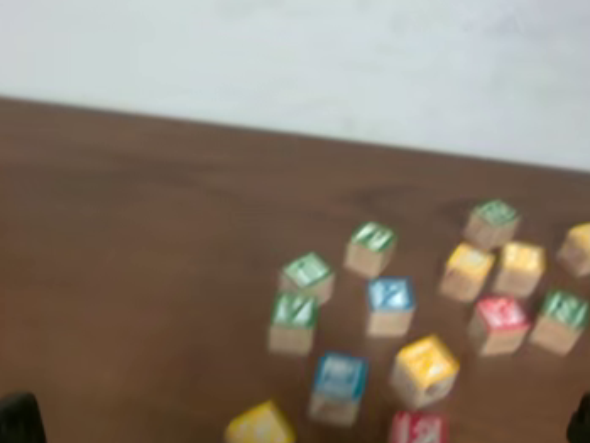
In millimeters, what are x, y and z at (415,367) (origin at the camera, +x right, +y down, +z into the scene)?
(79, 97, 361)

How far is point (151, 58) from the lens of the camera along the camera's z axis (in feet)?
1.972

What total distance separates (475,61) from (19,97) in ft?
1.721

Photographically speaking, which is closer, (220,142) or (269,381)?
(269,381)

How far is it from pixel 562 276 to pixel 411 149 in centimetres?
21.4

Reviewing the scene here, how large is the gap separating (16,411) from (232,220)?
0.423 metres

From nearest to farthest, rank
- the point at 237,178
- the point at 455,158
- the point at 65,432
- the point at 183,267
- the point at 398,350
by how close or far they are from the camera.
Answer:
1. the point at 65,432
2. the point at 398,350
3. the point at 183,267
4. the point at 237,178
5. the point at 455,158

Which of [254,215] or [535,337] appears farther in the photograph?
[254,215]

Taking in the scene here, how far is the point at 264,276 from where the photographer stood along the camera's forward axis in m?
0.459

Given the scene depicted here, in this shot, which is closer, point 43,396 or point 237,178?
point 43,396

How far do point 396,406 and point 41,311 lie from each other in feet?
0.904

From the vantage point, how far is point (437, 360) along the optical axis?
0.366m

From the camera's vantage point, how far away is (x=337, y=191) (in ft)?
1.793

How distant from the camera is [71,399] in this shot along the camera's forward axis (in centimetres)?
36.9

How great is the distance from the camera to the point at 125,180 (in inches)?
21.64

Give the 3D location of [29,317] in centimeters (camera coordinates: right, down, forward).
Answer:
(-20.2, 7.3, 41.9)

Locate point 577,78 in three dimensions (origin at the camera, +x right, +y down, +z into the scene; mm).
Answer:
(275, -139, 530)

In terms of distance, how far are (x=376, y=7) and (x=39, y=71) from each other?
39.0cm

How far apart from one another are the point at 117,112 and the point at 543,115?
471 mm

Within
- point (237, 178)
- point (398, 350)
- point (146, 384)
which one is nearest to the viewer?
point (146, 384)

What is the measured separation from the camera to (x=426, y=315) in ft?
1.421

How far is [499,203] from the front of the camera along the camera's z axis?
0.493 metres

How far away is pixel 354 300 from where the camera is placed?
17.42 inches
